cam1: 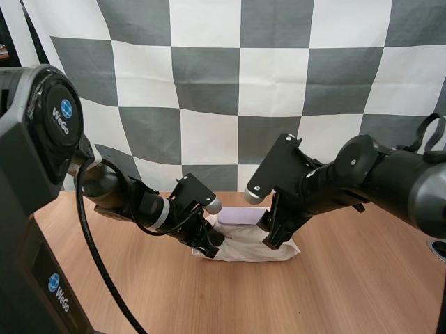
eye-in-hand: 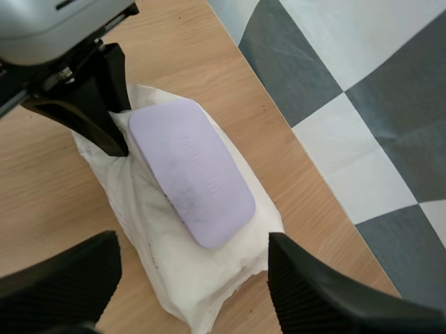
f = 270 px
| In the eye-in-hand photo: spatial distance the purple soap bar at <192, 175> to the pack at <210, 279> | 8 centimetres |
